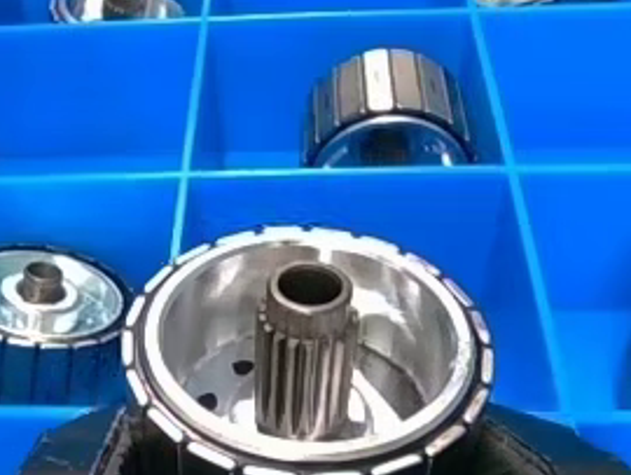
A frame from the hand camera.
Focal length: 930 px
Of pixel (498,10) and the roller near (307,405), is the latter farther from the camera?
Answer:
No.
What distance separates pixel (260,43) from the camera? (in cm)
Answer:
19.2 centimetres.
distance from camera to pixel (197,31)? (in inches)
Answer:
7.5 inches.
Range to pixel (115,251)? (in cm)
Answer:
16.4 centimetres.
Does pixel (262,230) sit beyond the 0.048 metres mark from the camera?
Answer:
Yes.
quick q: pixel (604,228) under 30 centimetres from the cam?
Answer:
Yes.
